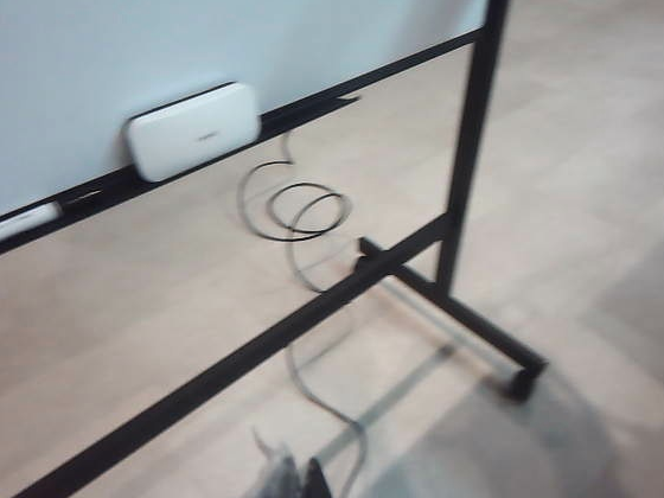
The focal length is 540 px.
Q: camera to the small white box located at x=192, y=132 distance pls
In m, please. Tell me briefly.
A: The camera sees the small white box located at x=192, y=132 at a depth of 0.510 m.
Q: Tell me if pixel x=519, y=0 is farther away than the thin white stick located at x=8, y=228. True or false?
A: true
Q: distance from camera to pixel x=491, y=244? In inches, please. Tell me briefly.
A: In this image, the depth of pixel x=491, y=244 is roughly 56.9 in.
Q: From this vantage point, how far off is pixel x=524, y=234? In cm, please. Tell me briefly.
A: Seen from the camera, pixel x=524, y=234 lies at a depth of 147.4 cm.
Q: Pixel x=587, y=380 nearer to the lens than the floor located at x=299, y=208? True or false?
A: true
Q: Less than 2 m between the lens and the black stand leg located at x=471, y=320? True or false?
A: true
